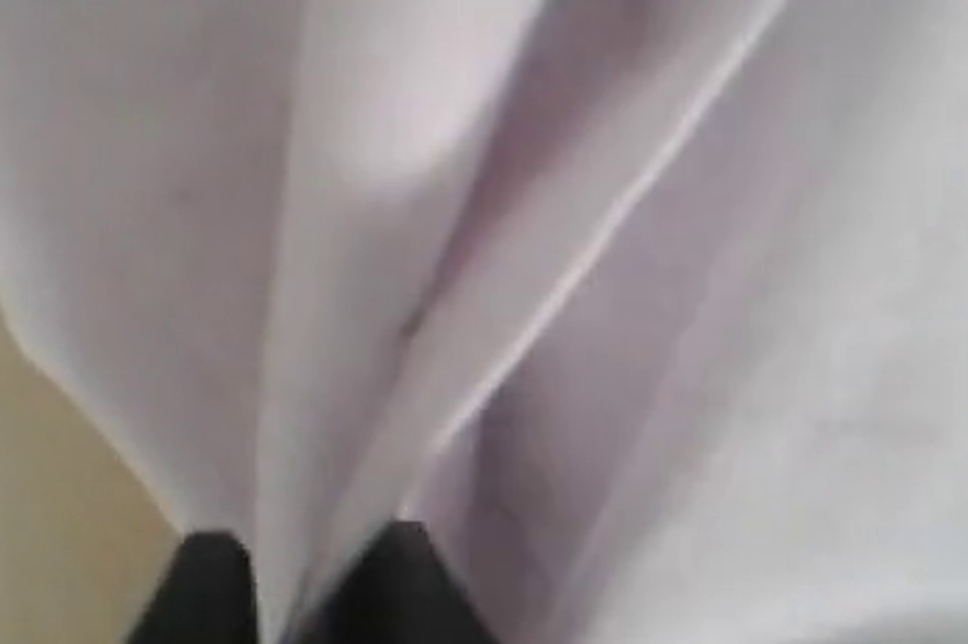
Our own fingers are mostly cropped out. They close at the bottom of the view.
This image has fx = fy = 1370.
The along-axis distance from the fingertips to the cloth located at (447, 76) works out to 39 mm.
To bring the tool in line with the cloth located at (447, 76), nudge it right.
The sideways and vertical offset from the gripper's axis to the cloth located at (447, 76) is 17 mm to the right and 40 mm up.
